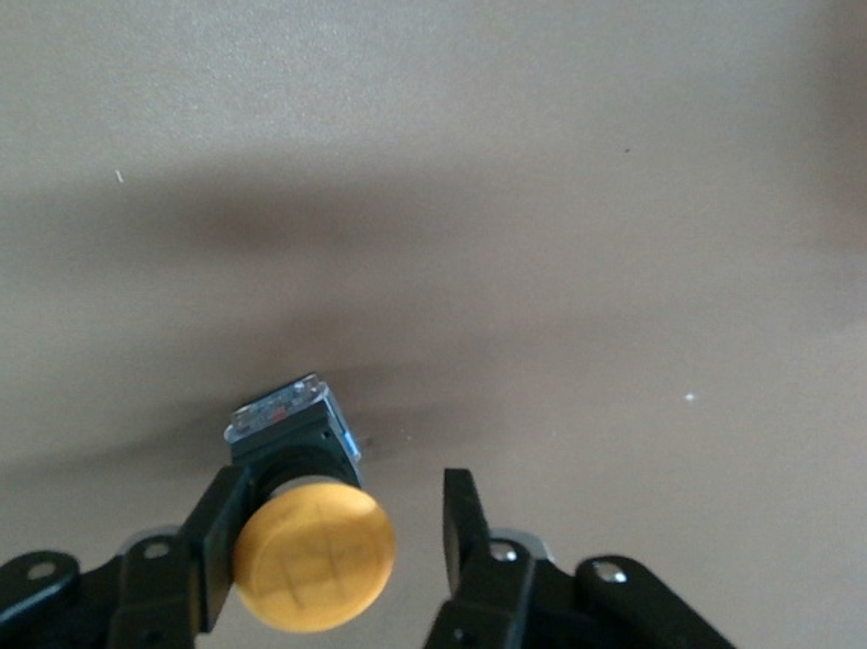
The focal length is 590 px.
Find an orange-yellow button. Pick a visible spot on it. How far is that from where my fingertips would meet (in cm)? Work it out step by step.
Where the fingertips would meet: pixel (351, 501), depth ~ 16.4 cm
Orange-yellow button: pixel (312, 557), depth ~ 13.0 cm
Forward = object depth - fingertip depth = 13.0 - 16.4 = -3.4 cm
Right of the fingertips ~ -0.6 cm
Down from the fingertips ~ 0.0 cm
Distance = sqrt(forward**2 + right**2 + down**2) = sqrt((-3.4)**2 + (-0.6)**2 + 0.0**2) = 3.5 cm
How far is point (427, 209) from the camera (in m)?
0.202
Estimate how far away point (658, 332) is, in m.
0.229
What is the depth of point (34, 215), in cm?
18.0
